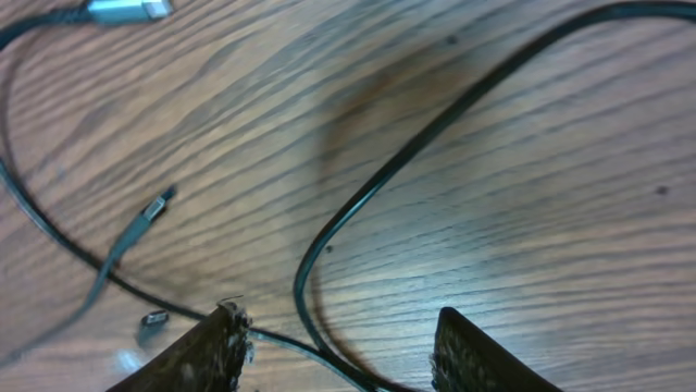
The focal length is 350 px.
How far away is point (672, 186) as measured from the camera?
0.452 feet

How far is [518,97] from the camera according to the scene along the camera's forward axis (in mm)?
135

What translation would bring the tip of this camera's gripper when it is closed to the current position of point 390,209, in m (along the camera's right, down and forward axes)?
(0.021, -0.028, 0.066)

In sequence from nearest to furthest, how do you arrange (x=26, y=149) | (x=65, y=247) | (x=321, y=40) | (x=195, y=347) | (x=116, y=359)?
(x=195, y=347), (x=321, y=40), (x=26, y=149), (x=65, y=247), (x=116, y=359)

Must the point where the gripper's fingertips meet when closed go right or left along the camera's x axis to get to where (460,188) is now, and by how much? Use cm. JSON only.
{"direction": "right", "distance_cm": 5.0}

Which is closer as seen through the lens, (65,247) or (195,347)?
(195,347)

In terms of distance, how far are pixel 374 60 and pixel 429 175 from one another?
0.053m

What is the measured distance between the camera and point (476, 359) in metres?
0.067

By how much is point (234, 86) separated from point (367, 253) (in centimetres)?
9.6

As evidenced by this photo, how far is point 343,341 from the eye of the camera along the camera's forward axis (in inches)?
7.62

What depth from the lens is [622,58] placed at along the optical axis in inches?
4.90

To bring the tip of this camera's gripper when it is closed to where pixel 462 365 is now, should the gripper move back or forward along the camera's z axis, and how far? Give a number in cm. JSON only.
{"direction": "back", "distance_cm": 2.0}

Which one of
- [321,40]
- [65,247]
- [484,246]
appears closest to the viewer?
[321,40]

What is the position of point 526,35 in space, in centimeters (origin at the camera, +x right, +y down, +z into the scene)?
(6.6, -5.7, 12.7)

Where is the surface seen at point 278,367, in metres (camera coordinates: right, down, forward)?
(-0.039, 0.103, 0.209)

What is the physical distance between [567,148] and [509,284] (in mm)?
67

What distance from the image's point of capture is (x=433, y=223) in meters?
0.160

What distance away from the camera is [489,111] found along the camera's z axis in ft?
0.454

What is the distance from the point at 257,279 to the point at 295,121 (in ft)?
0.288

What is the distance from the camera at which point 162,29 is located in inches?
5.80

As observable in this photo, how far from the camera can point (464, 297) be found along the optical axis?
17.1 cm

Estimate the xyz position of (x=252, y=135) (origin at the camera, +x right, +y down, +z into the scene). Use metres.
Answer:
(-0.041, -0.026, 0.158)

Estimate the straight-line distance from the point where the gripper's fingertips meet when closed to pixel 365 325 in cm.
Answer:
9.9

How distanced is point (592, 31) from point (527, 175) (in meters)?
0.056

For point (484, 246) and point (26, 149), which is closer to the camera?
point (484, 246)

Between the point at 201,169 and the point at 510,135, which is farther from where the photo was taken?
the point at 201,169

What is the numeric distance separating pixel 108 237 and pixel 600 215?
24.3 cm
